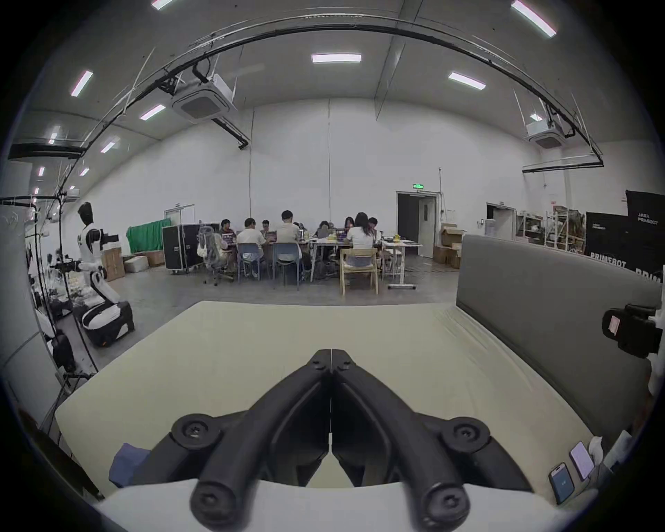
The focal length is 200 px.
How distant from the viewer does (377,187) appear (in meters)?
5.62

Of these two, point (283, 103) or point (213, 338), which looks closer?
point (213, 338)

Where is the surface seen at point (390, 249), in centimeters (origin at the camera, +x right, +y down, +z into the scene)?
(116.9, -35.6, 383.7)

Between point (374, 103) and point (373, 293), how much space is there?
620.6 cm

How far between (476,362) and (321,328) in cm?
79.2

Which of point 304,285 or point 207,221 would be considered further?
point 207,221

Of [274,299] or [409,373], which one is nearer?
[409,373]

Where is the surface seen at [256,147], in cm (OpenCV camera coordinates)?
(-247.2, -391.3, 535.4)

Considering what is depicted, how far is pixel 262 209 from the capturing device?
5804 mm

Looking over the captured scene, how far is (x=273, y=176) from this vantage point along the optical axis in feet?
18.30

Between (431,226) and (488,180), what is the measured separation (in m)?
3.14

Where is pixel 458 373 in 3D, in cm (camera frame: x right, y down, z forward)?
(49.5, 42.1, 60.1)

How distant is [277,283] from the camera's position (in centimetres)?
358.6

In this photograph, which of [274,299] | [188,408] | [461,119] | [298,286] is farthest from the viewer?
[461,119]

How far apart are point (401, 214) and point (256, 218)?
4904mm

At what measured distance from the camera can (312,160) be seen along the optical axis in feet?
17.93

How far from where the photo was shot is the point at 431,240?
242.24 inches

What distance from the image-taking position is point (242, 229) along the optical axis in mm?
5946

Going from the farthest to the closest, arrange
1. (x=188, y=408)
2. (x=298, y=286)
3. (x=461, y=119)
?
(x=461, y=119) → (x=298, y=286) → (x=188, y=408)

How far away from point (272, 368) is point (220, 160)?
7.21 metres

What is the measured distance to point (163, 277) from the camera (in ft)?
13.01

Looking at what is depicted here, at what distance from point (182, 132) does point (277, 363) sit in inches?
361.78

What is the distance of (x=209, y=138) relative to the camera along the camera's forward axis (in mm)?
5213
